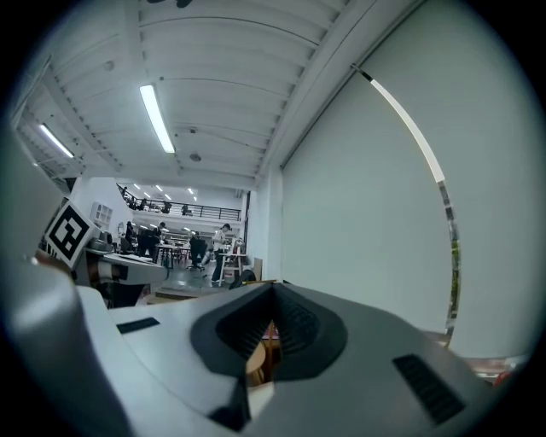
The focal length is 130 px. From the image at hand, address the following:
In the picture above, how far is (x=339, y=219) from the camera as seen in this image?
0.867 metres

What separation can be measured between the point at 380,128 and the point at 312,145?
820 millimetres

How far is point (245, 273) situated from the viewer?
5.449 ft

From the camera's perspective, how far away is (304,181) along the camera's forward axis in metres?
1.407

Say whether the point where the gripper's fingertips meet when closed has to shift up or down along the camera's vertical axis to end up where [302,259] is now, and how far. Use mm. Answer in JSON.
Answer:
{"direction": "down", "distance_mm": 353}

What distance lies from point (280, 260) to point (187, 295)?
186.6 centimetres

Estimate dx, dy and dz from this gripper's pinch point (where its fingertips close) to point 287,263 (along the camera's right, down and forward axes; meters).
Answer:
(0.148, 0.509, 1.479)

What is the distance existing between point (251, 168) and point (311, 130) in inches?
66.95

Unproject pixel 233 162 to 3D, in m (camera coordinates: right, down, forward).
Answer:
(-0.891, -1.185, 2.473)

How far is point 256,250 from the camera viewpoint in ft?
7.943

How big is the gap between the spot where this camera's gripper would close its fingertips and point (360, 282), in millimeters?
795

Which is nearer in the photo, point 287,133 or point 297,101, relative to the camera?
point 297,101

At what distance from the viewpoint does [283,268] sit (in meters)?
1.655

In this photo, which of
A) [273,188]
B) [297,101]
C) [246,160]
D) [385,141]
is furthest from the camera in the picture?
[246,160]

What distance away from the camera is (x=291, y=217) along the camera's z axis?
1621 millimetres

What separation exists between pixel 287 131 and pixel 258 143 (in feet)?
2.253

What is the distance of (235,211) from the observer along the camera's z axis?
444.3 centimetres

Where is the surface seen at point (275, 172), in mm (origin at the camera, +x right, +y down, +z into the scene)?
(-16, -801, 2130)

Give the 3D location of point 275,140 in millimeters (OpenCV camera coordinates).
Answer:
(-14, -1167, 1719)

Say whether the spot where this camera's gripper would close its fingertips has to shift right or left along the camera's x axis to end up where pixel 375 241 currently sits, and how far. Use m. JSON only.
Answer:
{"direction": "right", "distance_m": 0.549}

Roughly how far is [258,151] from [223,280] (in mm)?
2998

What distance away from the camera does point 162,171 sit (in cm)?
231.4

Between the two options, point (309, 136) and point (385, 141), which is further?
point (309, 136)

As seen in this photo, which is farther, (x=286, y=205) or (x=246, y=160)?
(x=246, y=160)

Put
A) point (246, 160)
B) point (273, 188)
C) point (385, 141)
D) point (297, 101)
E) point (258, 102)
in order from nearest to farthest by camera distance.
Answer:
point (385, 141) → point (297, 101) → point (258, 102) → point (273, 188) → point (246, 160)

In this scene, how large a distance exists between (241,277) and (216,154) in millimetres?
2232

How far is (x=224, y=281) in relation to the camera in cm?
286.9
